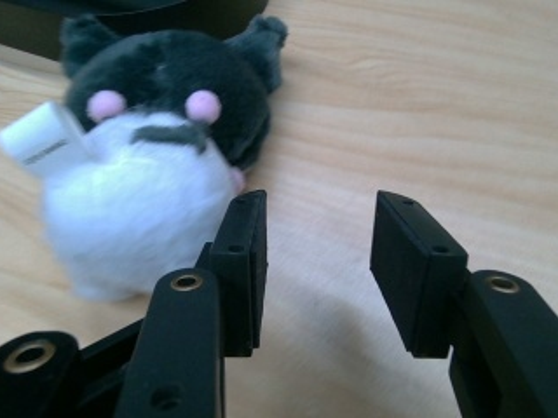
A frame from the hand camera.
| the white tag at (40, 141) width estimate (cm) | 1.7 |
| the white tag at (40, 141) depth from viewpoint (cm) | 8.6 |
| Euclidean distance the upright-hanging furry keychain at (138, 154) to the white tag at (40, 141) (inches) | 0.8 |
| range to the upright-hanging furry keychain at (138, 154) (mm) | 95 |
